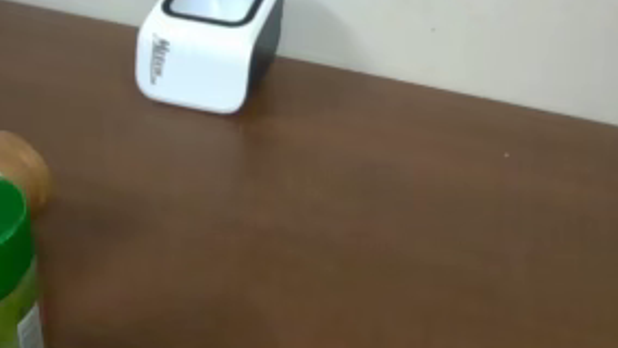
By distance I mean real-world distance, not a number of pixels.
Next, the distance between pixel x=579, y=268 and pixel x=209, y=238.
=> Roughly 22.0 centimeters.
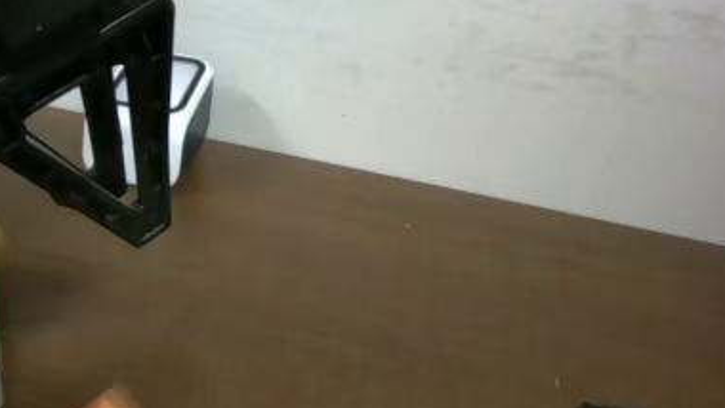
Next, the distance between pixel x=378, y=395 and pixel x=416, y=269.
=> Roughly 14.7 centimeters.
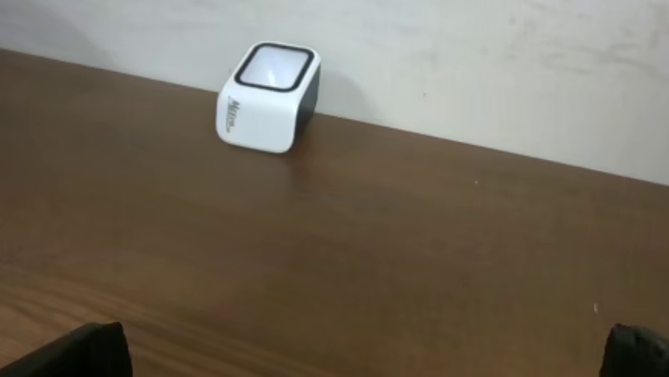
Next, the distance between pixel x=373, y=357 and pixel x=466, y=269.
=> Roughly 12.6 centimeters.
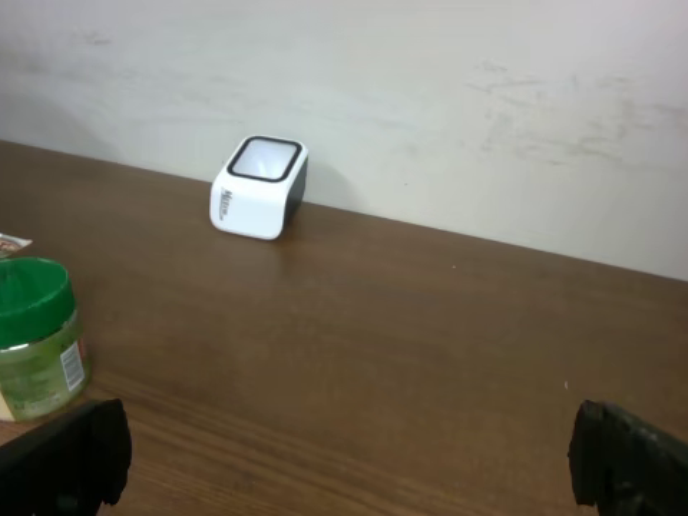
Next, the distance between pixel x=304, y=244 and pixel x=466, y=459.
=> Roughly 31.2 centimeters.
